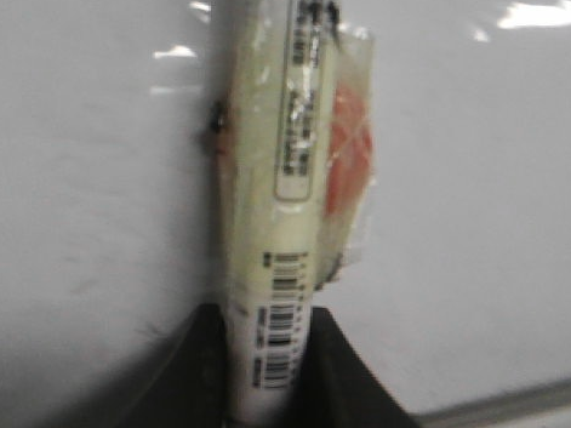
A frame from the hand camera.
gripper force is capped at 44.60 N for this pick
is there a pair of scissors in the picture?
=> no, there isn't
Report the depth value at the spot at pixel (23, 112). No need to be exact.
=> 103 mm
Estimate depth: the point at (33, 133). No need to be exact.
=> 105 mm
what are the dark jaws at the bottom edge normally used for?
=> they're used for gripping and holding things.
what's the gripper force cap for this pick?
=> 44.60 N
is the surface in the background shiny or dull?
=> shiny, with bright reflections
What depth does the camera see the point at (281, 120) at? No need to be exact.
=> 87 mm
